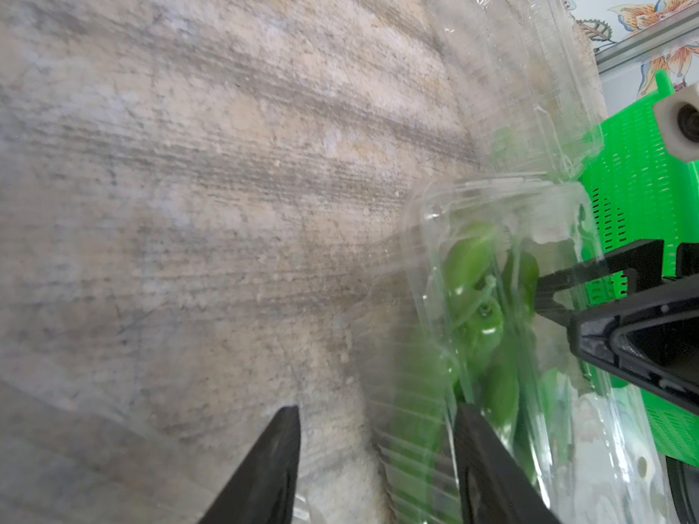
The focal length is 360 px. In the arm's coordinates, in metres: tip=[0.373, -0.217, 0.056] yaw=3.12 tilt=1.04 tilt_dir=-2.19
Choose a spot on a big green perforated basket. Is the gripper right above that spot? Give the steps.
Big green perforated basket: at (648, 191)
Going straight down, the gripper lands at: (291, 409)
Error right in the picture ~ 0.308 m
Error up in the picture ~ 0.149 m
Picture right, in the arm's axes = (cos(yaw), sin(yaw)) = (cos(3.12), sin(3.12)) = (-1.000, 0.022)
Picture up, in the arm's axes = (-sin(yaw), cos(yaw)) = (-0.022, -1.000)
Move = error right * picture right + error up * picture up = 0.308 * (-1.000, 0.022) + 0.149 * (-0.022, -1.000) = (-0.311, -0.142) m
Target = tip + move = (0.373, -0.217) + (-0.311, -0.142) = (0.062, -0.359) m
Length of the move = sqrt((-0.311)**2 + (-0.142)**2) = 0.342 m
Lined up (within 0.02 m)? 0.342 >= 0.02, so no
